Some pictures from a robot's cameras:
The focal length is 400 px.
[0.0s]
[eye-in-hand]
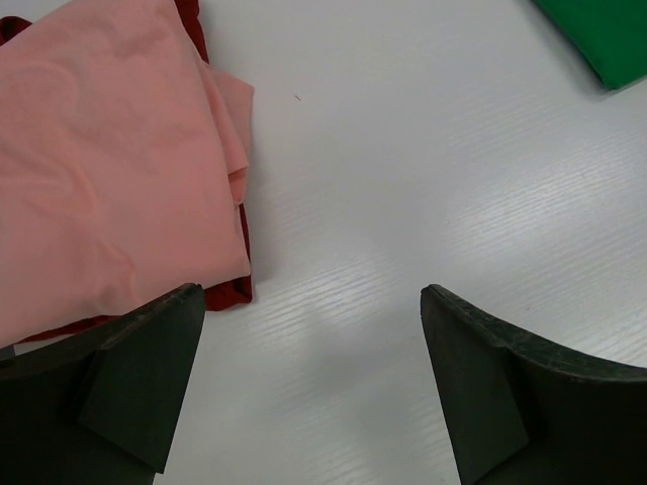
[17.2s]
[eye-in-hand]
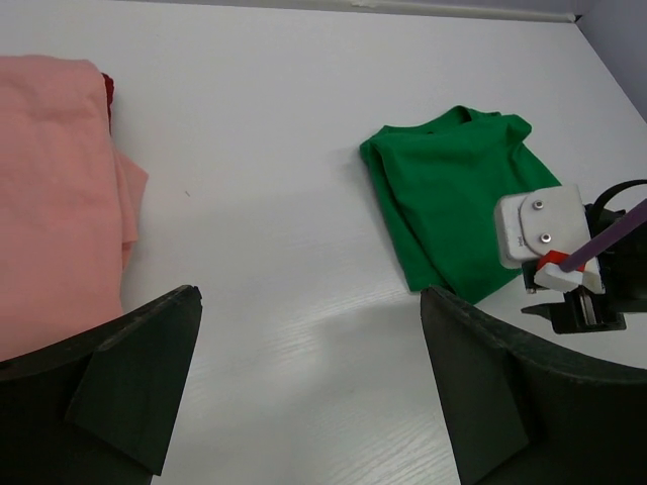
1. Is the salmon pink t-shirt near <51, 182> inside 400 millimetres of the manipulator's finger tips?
Yep.
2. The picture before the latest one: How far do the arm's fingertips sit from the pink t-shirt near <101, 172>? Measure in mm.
195 millimetres.
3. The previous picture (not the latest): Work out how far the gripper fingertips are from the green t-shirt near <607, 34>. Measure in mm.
296 millimetres.
